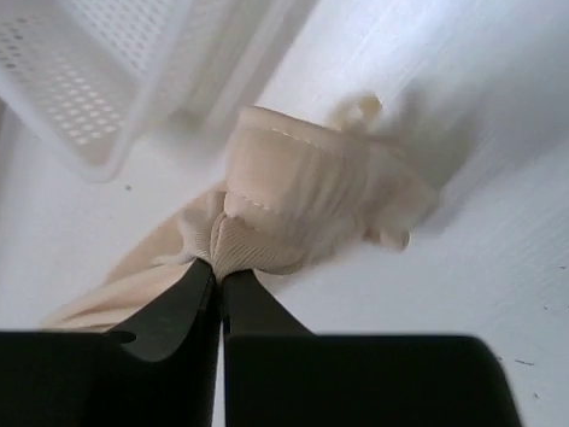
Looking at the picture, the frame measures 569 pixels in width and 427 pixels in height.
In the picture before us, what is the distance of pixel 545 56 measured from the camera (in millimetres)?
283

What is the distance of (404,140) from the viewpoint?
1.110ft

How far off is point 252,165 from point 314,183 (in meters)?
0.019

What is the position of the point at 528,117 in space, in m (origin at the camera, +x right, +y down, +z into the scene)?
(0.148, -0.059, 0.297)

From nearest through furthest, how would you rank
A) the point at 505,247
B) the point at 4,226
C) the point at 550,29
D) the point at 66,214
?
the point at 550,29, the point at 505,247, the point at 66,214, the point at 4,226

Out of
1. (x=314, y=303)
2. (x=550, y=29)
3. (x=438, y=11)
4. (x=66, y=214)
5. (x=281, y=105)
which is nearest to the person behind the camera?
(x=550, y=29)

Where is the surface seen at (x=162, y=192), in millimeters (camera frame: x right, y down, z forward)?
(-126, -22, 477)

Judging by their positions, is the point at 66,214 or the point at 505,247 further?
the point at 66,214

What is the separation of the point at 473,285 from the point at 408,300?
5.1 cm

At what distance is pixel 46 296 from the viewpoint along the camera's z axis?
2.180 ft

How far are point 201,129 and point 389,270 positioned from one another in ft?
0.668

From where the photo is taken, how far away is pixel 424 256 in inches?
14.13

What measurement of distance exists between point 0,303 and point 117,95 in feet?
1.708

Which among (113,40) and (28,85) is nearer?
(28,85)

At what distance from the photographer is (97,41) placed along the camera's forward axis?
447 millimetres

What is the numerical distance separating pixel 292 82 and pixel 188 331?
0.314m

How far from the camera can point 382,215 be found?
34.9cm

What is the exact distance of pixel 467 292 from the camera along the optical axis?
0.352m

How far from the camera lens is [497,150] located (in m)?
0.312

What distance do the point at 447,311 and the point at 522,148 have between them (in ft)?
0.430

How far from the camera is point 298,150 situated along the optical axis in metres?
0.141

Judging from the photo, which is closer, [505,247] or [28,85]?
[505,247]

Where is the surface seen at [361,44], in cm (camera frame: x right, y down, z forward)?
(5.3, -11.9, 33.1)
